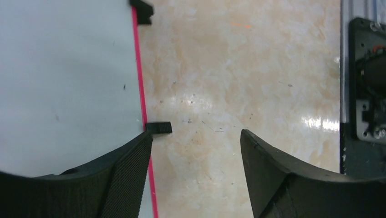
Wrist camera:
- the whiteboard at column 63, row 82 horizontal offset from tool tip: left 12cm
- the whiteboard at column 63, row 82 distance along gripper axis: 5cm
